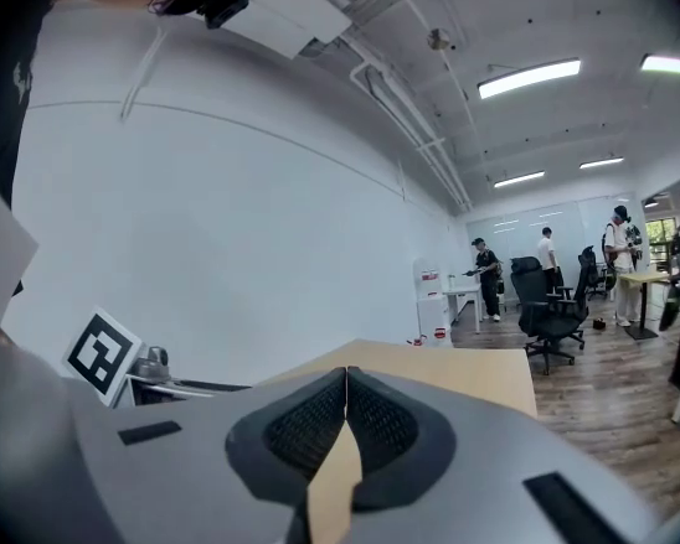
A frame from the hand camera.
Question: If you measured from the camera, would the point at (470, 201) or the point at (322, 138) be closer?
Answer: the point at (322, 138)

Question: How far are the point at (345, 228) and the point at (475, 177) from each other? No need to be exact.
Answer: 4.6 meters

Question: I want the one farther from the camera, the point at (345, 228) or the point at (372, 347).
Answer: the point at (345, 228)

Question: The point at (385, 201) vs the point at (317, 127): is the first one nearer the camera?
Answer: no

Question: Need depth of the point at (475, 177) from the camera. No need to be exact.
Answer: 3.7 meters

